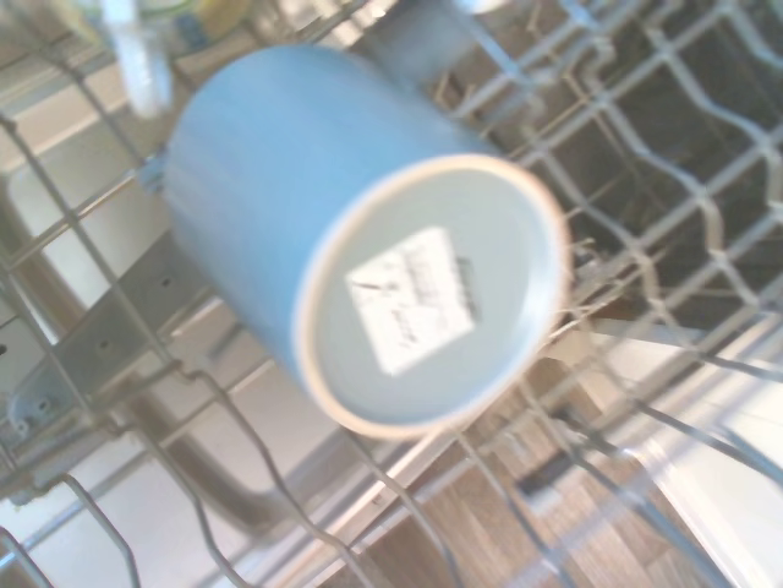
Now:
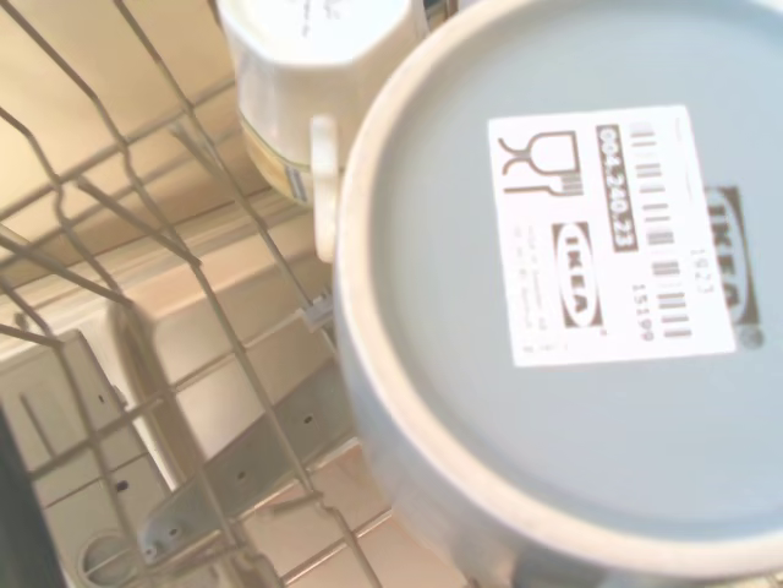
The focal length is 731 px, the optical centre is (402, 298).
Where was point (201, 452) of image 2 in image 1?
[81, 306]
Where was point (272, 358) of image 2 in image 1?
[143, 203]
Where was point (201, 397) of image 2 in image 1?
[71, 250]
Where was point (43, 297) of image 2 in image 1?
out of view
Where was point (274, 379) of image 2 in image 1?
[149, 224]
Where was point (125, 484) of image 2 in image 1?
[4, 348]
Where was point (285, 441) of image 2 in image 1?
[135, 315]
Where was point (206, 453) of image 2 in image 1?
[87, 306]
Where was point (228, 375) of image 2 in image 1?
[97, 224]
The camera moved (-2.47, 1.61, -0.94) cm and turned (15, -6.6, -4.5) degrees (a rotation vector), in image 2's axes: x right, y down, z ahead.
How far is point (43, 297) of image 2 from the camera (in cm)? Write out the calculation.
Same point in image 1: out of view, so can't triangulate
Depth ≈ 53.8 cm
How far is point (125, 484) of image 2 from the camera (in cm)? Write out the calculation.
Same point in image 1: (4, 348)
Lens distortion: small
Without the rotation = (4, 348) rotated by (-15, 6.6, 4.5) degrees = (82, 511)
Parallax in x = 82 − 125 = -43 px
Pixels from centre = 82 − 402 = -320 px
Depth = (focal length × move right − pixels from centre × move ahead) ÷ parallax = (731 × (-2.47) − (-320) × (-0.94)) ÷ (-43) = (-1805.57 − 300.8) ÷ (-43) = -2106.37 ÷ (-43) = 49.0 cm
